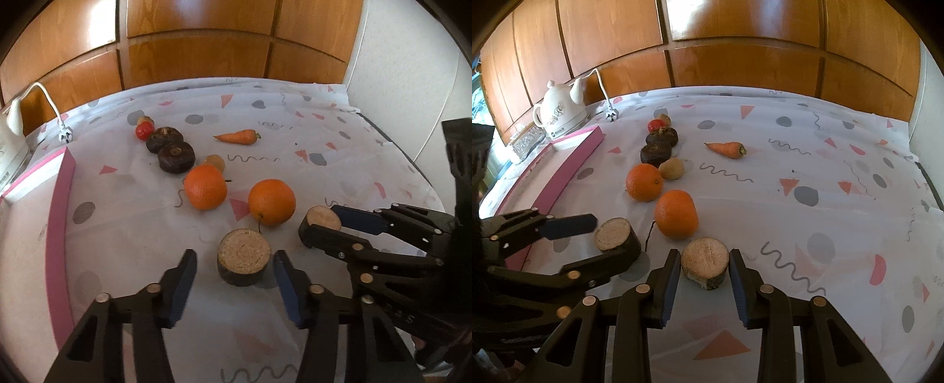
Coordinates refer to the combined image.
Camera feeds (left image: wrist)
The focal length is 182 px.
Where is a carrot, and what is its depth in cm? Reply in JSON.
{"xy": [238, 137], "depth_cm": 22.9}
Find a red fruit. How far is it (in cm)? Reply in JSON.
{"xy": [144, 130], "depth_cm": 21.0}
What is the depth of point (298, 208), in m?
0.176
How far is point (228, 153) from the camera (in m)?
0.221
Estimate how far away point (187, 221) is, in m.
0.151
